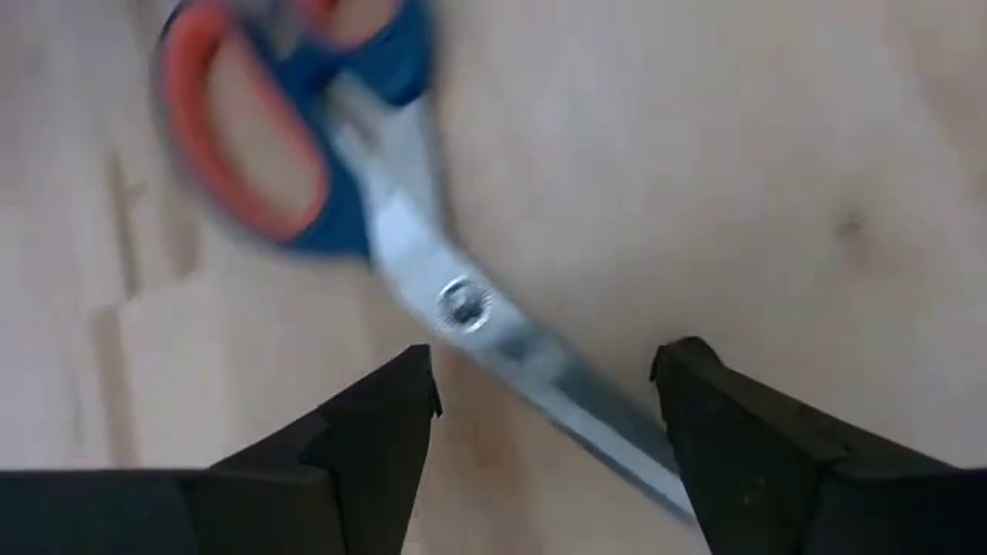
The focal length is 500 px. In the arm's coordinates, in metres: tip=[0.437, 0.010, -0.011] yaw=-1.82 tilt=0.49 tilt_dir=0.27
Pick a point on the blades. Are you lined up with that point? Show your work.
Blades: at (509, 363)
Going straight down, the gripper lands at: (550, 363)
Offset right in the picture: about -0.009 m
Offset up in the picture: about 0.000 m
Picture right, in the arm's axes = (cos(yaw), sin(yaw)) = (cos(-1.82), sin(-1.82)) = (-0.247, -0.969)
Picture up, in the arm's axes = (-sin(yaw), cos(yaw)) = (0.969, -0.247)
Move = offset right * picture right + offset up * picture up = -0.009 * (-0.247, -0.969) + 0.000 * (0.969, -0.247) = (0.002, 0.009) m
Target = tip + move = (0.437, 0.010) + (0.002, 0.009) = (0.439, 0.019) m
Length of the move = sqrt(0.002^2 + 0.009^2) = 0.009 m
Lined up (within 0.02 m)? 0.009 < 0.02, so yes
